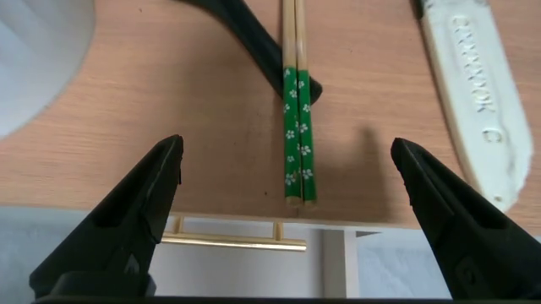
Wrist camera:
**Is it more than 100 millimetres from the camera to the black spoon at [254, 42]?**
Yes

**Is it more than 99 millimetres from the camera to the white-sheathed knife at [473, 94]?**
Yes

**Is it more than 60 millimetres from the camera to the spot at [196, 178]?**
Yes

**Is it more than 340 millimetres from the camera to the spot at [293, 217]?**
No

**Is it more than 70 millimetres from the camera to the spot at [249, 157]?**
Yes

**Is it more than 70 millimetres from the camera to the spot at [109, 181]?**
Yes

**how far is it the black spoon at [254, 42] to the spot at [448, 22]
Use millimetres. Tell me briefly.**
Estimated: 137 millimetres.

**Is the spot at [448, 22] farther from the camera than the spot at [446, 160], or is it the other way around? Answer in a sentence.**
That's the spot at [448, 22].

